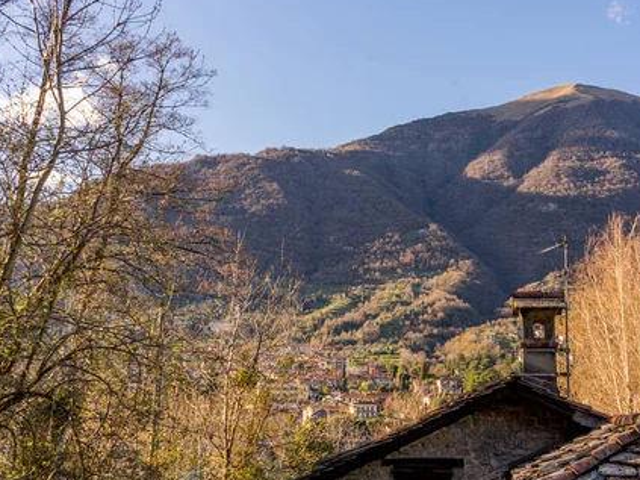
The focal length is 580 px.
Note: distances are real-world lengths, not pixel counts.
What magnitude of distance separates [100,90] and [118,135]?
2.16 feet

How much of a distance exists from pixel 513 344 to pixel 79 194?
40.0 metres

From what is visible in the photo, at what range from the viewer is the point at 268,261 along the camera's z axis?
2073 inches

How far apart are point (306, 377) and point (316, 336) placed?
2.79 metres

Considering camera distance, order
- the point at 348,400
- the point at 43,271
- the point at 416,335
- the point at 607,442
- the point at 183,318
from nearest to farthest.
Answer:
the point at 607,442, the point at 43,271, the point at 183,318, the point at 348,400, the point at 416,335

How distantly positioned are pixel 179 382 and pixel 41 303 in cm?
180

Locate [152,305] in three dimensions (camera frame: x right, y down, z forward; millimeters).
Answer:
(-2387, 937, 8459)

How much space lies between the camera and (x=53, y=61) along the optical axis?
7.55 m

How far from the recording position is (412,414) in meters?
24.7

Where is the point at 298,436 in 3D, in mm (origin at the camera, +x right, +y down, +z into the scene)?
(-598, 5673, 16580)

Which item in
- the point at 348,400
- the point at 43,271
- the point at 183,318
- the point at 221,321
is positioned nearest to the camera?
the point at 43,271

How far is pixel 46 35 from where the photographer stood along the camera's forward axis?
24.7 ft

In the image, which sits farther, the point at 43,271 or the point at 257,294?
the point at 257,294

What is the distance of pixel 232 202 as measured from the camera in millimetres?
65223

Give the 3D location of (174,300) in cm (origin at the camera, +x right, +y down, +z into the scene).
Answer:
(-277, 117, 1135)

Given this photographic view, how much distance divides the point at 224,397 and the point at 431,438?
686 centimetres

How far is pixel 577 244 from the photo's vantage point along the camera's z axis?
212 ft

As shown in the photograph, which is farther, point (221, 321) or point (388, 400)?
point (388, 400)

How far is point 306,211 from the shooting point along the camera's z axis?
247 feet

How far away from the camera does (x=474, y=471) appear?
8138 millimetres

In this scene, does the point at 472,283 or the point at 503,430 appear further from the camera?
the point at 472,283

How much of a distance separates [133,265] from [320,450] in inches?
434

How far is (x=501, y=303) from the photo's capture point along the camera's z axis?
5818 centimetres
